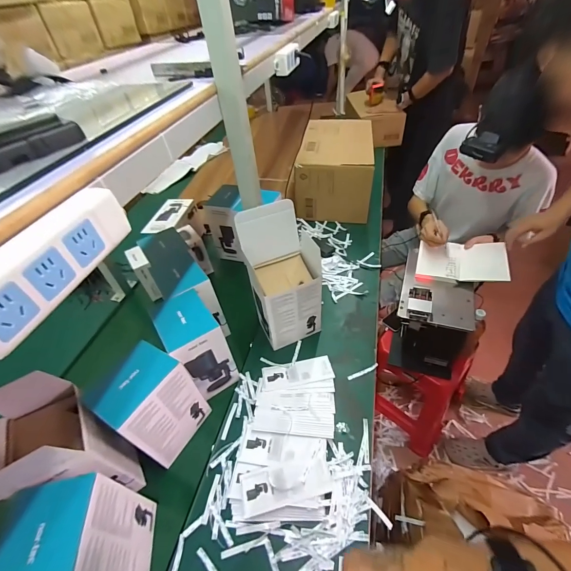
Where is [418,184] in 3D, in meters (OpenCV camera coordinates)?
(0.561, -0.426, 1.264)

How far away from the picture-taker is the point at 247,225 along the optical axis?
0.72 m

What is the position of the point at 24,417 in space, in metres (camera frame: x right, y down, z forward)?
(-0.473, 0.240, 0.565)

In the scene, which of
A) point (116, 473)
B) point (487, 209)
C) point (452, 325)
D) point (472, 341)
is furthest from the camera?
point (487, 209)

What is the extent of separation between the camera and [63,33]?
1.29 m

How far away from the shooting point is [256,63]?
2.637ft

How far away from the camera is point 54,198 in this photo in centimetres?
29.4

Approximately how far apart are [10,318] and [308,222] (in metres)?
1.14

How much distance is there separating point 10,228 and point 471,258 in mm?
1122

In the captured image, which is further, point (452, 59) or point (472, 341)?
point (452, 59)

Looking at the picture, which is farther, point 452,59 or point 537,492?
point 452,59

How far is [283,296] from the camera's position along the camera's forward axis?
72.6 cm

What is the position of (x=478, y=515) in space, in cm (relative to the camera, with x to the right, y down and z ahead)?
(48.9, 58.0, 74.0)

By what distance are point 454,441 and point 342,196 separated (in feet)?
3.78

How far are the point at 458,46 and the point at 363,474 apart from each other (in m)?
1.78

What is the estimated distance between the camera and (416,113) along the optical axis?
6.617 feet

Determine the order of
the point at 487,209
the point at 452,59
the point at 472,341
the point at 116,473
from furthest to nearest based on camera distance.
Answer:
the point at 452,59 → the point at 487,209 → the point at 472,341 → the point at 116,473

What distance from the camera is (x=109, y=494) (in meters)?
0.49

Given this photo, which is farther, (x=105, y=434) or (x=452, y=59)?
(x=452, y=59)

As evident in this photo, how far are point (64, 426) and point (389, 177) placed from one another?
252.4 centimetres

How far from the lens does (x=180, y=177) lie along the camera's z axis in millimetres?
1783

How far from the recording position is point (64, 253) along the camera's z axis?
26.7 cm

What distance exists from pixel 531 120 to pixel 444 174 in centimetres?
39.9
